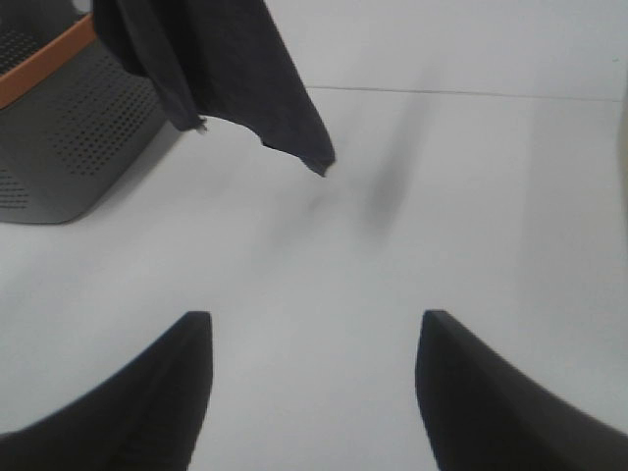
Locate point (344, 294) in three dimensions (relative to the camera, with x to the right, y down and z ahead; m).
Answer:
(0.029, 0.071, 0.456)

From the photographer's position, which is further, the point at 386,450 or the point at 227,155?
the point at 227,155

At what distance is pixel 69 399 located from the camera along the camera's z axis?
0.43m

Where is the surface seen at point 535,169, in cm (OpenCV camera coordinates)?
(23.5, -5.2, 52.5)

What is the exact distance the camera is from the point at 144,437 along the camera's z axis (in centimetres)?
7.6

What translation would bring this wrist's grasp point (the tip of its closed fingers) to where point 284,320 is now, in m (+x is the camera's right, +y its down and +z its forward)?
(-0.028, 0.062, 0.329)

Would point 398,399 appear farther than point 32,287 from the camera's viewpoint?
No

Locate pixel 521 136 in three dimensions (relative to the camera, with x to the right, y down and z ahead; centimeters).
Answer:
(23.6, -9.3, 56.3)

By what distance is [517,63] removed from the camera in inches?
26.13

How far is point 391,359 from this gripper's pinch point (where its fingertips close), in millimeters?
304

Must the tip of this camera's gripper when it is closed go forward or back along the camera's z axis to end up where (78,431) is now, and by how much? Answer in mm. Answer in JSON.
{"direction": "back", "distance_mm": 51}

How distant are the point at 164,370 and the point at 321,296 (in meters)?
0.38

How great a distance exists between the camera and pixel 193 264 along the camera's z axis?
51.6 centimetres

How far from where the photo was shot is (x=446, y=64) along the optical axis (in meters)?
0.69

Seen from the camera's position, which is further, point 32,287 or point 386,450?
point 32,287

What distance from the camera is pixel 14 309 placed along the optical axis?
1.713 ft

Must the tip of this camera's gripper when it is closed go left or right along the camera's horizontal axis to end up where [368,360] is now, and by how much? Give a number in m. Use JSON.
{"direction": "right", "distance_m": 0.045}

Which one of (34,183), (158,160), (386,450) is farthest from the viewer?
(158,160)

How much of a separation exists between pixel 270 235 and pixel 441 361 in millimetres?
427

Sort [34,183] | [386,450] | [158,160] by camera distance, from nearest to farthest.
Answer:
[386,450] < [34,183] < [158,160]

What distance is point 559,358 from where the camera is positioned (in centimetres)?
38.2

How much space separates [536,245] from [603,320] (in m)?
0.09

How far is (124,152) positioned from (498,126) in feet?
1.49

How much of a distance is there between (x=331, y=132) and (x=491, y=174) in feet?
0.68

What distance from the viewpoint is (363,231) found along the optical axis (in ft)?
1.66

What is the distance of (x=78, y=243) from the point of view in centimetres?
56.9

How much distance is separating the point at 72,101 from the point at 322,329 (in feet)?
1.17
